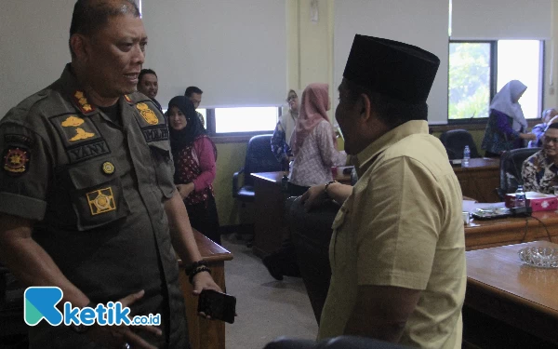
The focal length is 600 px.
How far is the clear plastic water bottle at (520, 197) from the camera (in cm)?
314.3
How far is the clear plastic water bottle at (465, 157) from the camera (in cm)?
604.7
